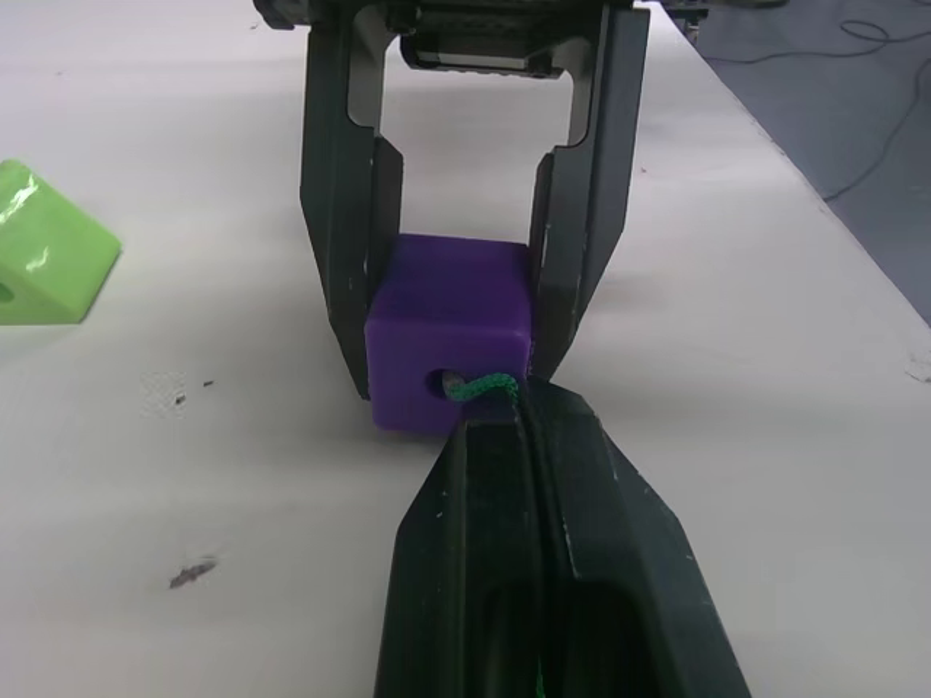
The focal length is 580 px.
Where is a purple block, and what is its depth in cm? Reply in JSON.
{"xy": [451, 309], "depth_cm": 9.5}
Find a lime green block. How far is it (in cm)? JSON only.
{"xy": [60, 253], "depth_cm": 13.7}
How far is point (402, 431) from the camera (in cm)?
10.7
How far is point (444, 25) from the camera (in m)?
0.113
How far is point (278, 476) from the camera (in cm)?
10.9
